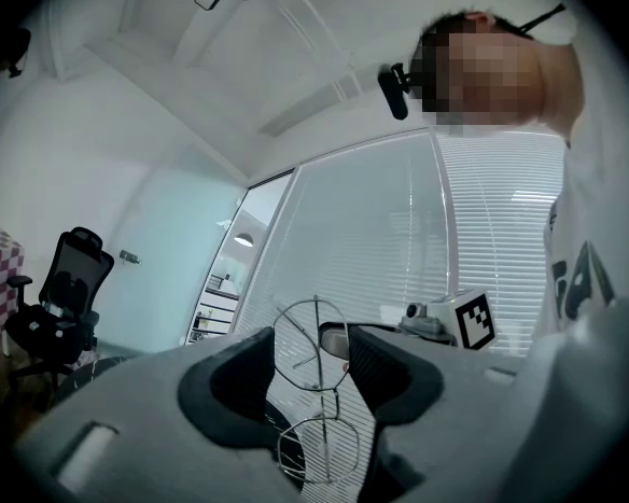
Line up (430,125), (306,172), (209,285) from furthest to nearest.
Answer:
1. (209,285)
2. (306,172)
3. (430,125)

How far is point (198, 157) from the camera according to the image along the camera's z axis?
158.1 cm

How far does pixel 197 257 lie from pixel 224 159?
1337 millimetres

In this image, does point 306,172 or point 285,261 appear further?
point 306,172

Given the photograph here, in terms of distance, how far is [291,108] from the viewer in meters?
2.05

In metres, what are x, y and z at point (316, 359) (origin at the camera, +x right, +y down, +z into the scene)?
(0.007, 0.463, 0.623)

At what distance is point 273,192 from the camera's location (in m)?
1.91

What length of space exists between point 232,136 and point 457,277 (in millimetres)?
2932

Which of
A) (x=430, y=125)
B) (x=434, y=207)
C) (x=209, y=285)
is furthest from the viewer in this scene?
(x=209, y=285)

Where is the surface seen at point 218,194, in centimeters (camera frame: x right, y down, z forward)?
(-122.4, -73.0, 183.3)

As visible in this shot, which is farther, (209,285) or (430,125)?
(209,285)

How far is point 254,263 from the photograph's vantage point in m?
1.15

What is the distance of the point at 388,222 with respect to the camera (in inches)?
28.89

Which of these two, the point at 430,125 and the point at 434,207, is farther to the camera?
the point at 430,125

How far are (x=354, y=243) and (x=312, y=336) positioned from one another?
482mm

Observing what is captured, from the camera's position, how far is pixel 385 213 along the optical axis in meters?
0.76

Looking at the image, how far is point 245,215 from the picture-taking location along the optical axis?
2.35m

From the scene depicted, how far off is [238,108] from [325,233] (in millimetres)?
2755

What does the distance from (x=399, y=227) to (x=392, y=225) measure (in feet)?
0.11

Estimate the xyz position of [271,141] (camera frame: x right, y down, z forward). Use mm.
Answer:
(-755, -1965, 2535)

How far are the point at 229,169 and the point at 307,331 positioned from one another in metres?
2.23

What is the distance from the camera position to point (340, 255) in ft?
2.63

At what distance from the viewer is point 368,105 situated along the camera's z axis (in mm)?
1422
